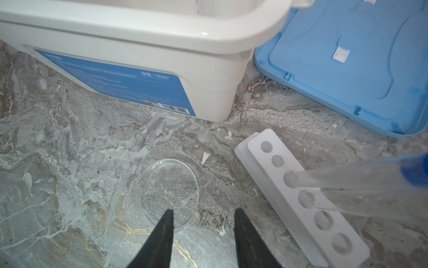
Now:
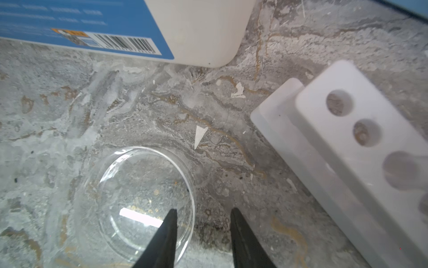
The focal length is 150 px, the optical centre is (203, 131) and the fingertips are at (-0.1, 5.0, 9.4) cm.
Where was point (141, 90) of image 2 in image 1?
[175, 129]
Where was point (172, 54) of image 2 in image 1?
[195, 114]
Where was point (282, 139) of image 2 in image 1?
[249, 164]
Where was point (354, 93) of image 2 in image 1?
[272, 143]
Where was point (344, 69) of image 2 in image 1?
[269, 132]
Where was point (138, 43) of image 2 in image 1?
[180, 109]
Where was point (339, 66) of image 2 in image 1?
[267, 131]
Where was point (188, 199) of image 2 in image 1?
[195, 194]
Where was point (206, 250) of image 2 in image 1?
[202, 226]
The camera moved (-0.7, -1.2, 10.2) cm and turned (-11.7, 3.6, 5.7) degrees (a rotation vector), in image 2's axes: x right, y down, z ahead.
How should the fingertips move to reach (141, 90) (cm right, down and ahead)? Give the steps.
Match in image 1: (175, 129)
Lens distortion: small
Without the rotation = (175, 129) rotated by (11.7, -3.6, -5.7) degrees = (163, 101)
Shift in x = 163 - 141 = 22 px
Pixels from centre = 163 - 203 = -40 px
Depth = (focal length * move right - pixels from centre * move ahead) / shift = (150 * (-0.7) - (-40) * 10.2) / 22 = (-105 - (-408)) / 22 = 303 / 22 = 13.8 cm
Right of the camera: about -5.7 cm
Down from the camera: about -3.6 cm
From the fingertips = (right, down, depth) - fingertips = (-5.7, -3.6, 13.8) - (-0.1, 5.0, 9.4) = (-5.6, -8.6, 4.4) cm
Would closing now pinch that exact spot? no
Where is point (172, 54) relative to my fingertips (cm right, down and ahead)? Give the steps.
Match in image 1: (195, 114)
Lens distortion: small
Without the rotation = (195, 114) rotated by (11.7, -3.6, -5.7) degrees = (182, 83)
Shift in y = 83 - 54 = 29 px
Pixels from centre = 83 - 131 = -48 px
Depth = (focal length * move down - pixels from centre * move ahead) / shift = (150 * (-1.2) - (-48) * 10.2) / 29 = (-180 - (-489.6)) / 29 = 309.6 / 29 = 10.7 cm
Right of the camera: about -2.2 cm
Down from the camera: about -5.2 cm
From the fingertips = (right, down, depth) - fingertips = (-2.2, -5.2, 10.7) - (-0.1, 5.0, 9.4) = (-2.1, -10.2, 1.3) cm
Would closing now pinch that exact spot? no
